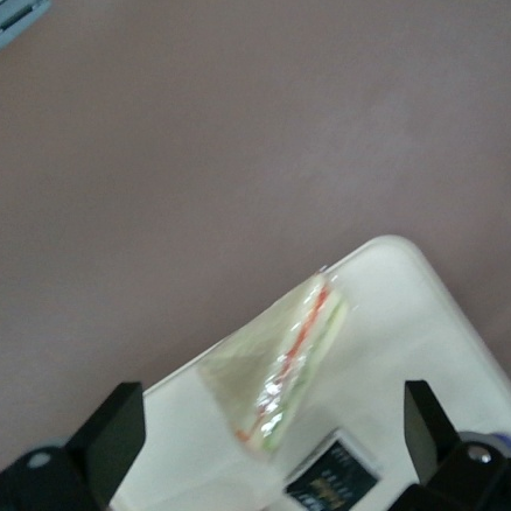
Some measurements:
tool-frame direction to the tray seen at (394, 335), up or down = Down.
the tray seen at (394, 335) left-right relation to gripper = Right.
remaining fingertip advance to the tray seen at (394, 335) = 25 centimeters.
